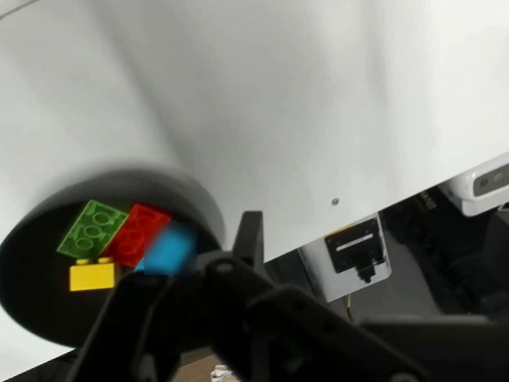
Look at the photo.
Q1. Which side edge of the image is the green block located at 100,219 close to, right or left?
A1. Left.

Q2. If this picture were projected onto a screen, which side would the yellow block located at 90,276 be on for the audience in front: right or left?
A2. Left.

